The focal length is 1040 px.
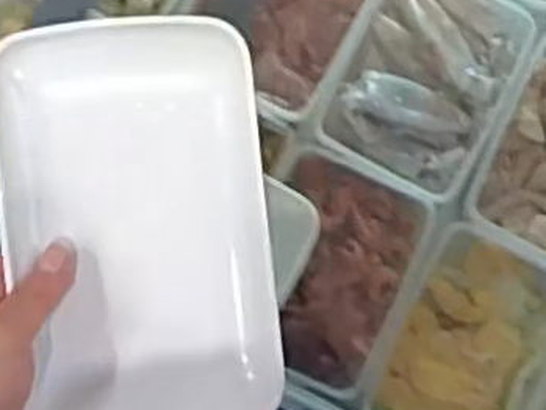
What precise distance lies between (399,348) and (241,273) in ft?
1.17

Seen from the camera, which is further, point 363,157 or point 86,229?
point 363,157

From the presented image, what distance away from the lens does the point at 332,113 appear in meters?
0.84

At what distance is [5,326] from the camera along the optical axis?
1.695 ft

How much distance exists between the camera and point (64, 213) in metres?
0.54

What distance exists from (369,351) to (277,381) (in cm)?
31.5

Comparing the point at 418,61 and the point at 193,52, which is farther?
the point at 418,61

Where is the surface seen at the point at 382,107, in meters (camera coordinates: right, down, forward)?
(0.086, -0.077, 0.814)

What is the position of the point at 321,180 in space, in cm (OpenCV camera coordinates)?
(4.0, -2.0, 85.8)

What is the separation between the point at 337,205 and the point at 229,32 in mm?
350

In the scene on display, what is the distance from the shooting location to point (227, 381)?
0.53m

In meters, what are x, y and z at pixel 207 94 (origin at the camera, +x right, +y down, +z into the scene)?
(-0.033, -0.055, 0.529)

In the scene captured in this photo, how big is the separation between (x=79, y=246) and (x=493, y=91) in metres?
0.42

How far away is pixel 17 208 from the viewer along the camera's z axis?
0.53 m

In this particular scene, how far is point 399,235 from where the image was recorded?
0.87m

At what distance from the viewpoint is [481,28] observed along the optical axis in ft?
2.77

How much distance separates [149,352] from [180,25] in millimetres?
169

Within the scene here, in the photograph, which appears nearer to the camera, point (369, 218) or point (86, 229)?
point (86, 229)

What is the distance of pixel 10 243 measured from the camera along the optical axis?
1.741 ft

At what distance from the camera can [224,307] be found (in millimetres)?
536

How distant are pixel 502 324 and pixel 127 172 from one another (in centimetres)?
44.1
